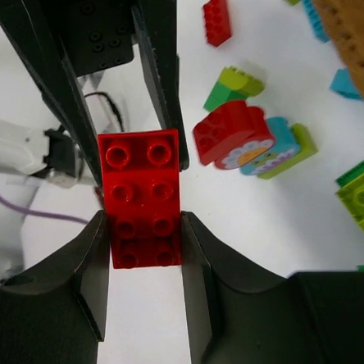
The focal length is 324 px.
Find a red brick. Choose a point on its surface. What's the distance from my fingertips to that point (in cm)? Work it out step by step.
Where the fingertips would meet: pixel (146, 217), depth ≈ 14.9 cm
Red brick: pixel (139, 197), depth ≈ 13.2 cm
Forward = object depth - fingertip depth = 13.2 - 14.9 = -1.7 cm
Right of the fingertips ≈ -0.2 cm
Down from the fingertips ≈ -1.1 cm
Total distance = √(forward² + right² + down²) = √((-1.7)² + (-0.2)² + (-1.1)²) = 2.0 cm
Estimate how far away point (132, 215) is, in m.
0.134
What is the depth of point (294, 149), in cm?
30.4
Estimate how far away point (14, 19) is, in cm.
12.7
